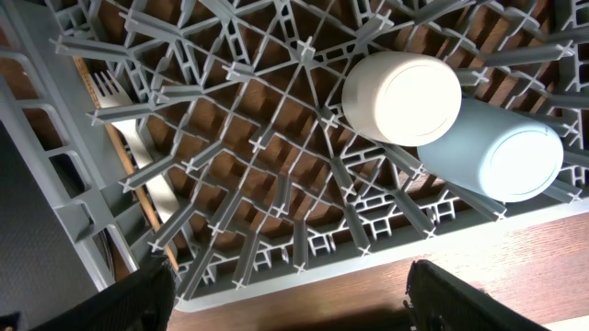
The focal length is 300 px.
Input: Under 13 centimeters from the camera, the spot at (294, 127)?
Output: No.
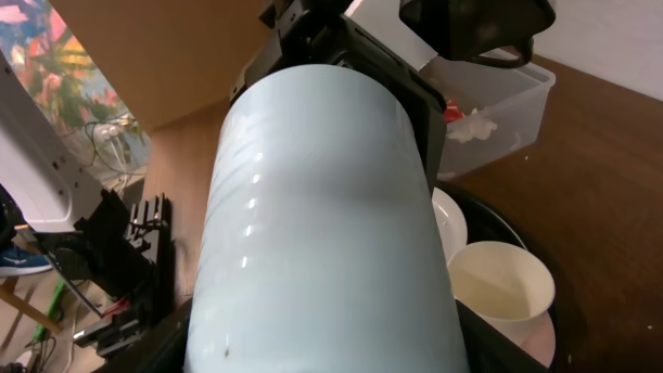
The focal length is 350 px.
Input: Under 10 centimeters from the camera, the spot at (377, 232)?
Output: Yes.
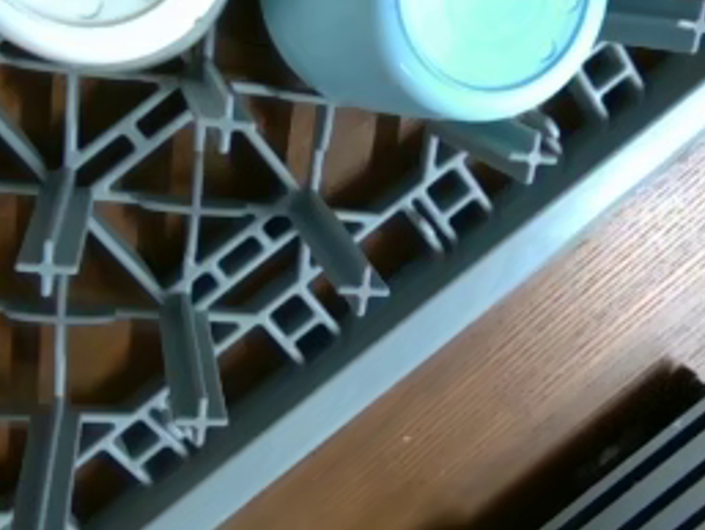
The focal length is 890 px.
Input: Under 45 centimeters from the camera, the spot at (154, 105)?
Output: Yes.
